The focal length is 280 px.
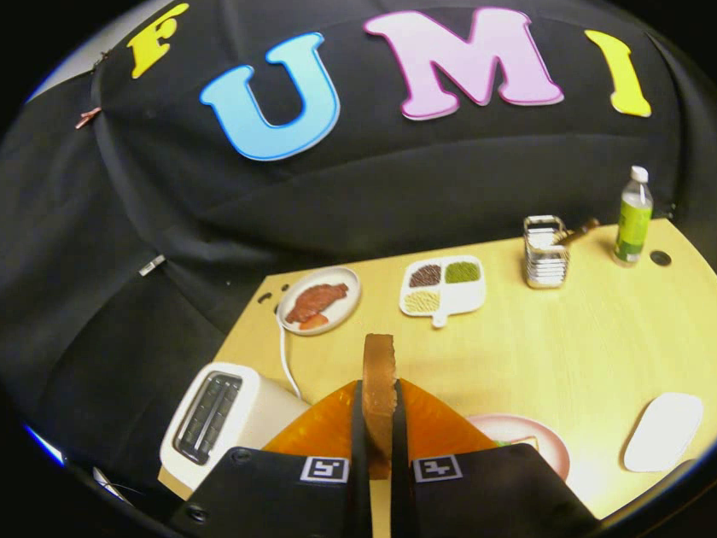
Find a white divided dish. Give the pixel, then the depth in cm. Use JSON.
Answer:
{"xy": [445, 285], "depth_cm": 49.8}

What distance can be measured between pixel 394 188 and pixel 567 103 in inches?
18.07

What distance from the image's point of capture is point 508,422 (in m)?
0.246

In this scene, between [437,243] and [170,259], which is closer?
[437,243]

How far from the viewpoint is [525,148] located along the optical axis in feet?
1.484

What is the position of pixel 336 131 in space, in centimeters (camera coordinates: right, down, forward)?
(-5.1, -32.8, 51.6)

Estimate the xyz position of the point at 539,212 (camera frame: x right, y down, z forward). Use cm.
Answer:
(41.6, -15.5, 53.8)

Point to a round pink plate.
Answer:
(537, 441)

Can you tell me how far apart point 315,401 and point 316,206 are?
19.02 inches

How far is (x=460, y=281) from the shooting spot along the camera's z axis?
19.37 inches

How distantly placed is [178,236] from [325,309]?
22.78 inches

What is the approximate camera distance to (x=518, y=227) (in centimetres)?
57.6

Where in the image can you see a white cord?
[283,358]

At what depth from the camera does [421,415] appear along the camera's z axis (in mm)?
101

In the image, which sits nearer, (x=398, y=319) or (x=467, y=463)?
(x=467, y=463)

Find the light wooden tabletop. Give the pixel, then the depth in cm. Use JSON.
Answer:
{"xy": [597, 356], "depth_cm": 27.0}

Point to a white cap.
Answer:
(639,175)

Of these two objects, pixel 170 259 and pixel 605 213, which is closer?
pixel 605 213

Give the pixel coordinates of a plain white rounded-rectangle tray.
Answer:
(663, 431)

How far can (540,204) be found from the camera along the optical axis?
52.6 cm

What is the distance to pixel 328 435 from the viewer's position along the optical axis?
0.285ft

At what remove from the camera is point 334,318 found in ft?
1.816

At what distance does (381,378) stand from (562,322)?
1.279 ft
